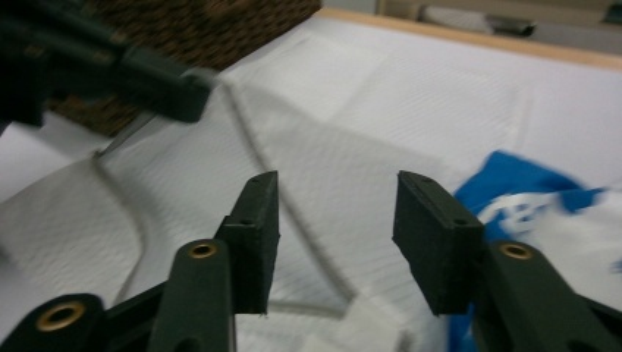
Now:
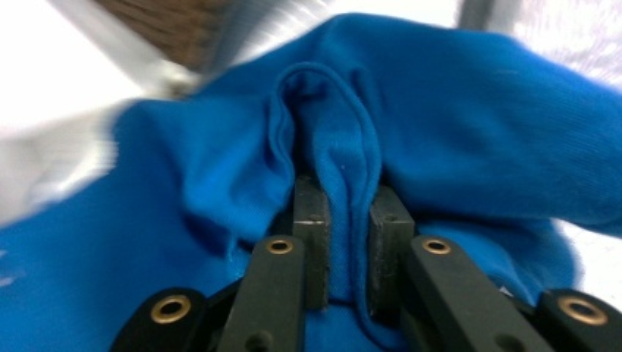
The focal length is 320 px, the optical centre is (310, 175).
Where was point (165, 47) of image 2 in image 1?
[96, 125]
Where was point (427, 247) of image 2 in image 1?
on the gripper
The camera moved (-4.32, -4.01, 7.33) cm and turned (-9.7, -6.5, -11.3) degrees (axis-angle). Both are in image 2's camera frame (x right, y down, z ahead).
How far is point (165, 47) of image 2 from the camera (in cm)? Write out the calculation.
Match in image 1: (96, 125)
Lens distortion: small
Without the rotation = (96, 125) rotated by (9.7, 6.5, 11.3) degrees = (154, 35)
Shift in y = 35 − 47 = -12 px
Pixels from centre = 35 − 175 = -140 px
Depth = (focal length × move down − pixels from centre × move ahead) / shift = (320 × (-4.01) − (-140) × 7.33) / (-12) = (-1283.2 − (-1026.2)) / (-12) = -257 / (-12) = 21.4 cm
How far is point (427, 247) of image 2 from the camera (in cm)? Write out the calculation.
Match in image 1: it moves with the camera, so can't triangulate
Depth by eye ≈ 6.7 cm
